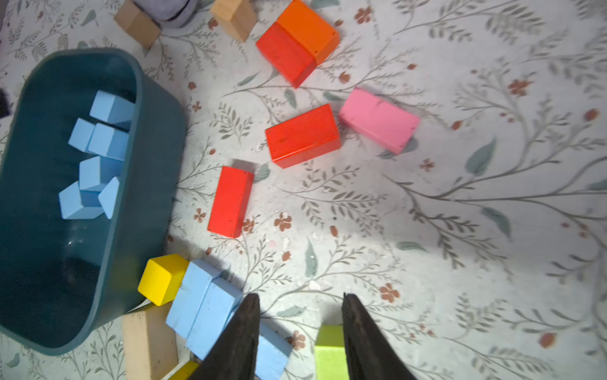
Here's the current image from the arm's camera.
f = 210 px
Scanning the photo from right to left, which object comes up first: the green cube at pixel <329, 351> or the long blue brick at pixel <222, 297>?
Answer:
the green cube
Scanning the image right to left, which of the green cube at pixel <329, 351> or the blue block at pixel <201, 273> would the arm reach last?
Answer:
the blue block
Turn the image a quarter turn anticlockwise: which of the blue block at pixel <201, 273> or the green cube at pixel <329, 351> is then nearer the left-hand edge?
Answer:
the blue block
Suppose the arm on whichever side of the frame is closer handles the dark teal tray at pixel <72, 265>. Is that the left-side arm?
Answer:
yes
